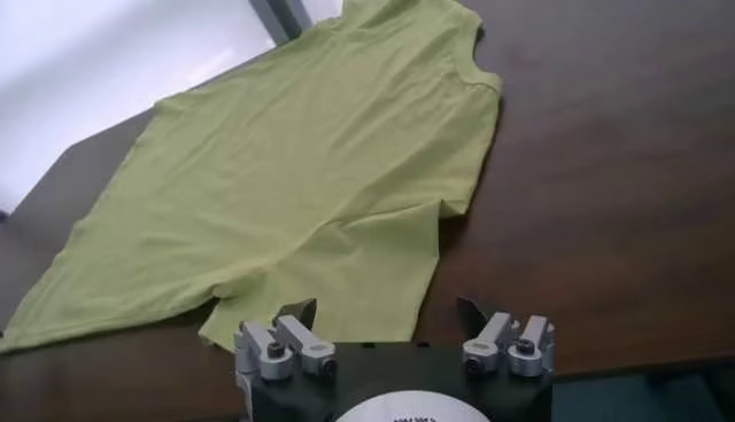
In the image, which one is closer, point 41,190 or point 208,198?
point 208,198

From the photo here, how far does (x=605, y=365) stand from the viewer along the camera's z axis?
0.572 feet

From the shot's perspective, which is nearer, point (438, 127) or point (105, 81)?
point (438, 127)

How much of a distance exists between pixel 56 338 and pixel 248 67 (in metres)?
0.471

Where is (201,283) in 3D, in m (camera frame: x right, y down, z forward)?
(-0.144, 0.056, 0.321)

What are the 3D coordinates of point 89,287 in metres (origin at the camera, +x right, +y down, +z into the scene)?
(-0.301, 0.074, 0.400)

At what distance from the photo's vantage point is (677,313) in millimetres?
176

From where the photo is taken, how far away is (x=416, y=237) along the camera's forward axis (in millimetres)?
260

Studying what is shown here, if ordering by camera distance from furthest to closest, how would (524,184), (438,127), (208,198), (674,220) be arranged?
(208,198) → (438,127) → (524,184) → (674,220)

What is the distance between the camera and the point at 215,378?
26.4cm

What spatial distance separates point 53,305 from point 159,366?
21.6 centimetres

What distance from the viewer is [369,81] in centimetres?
42.1

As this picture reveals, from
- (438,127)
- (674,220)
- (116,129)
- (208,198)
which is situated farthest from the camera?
(116,129)

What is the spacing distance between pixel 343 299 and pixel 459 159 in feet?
0.449

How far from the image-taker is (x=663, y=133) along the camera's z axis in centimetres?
23.6

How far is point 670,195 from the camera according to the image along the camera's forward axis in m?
0.211

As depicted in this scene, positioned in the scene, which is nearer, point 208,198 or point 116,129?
point 208,198

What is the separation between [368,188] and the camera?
0.309 meters

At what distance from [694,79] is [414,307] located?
0.240m

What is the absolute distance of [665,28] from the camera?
0.950ft

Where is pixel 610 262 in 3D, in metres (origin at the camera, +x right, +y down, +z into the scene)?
(0.129, 0.024, 0.202)

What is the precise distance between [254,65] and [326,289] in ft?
1.630

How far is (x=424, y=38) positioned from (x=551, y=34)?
144 mm
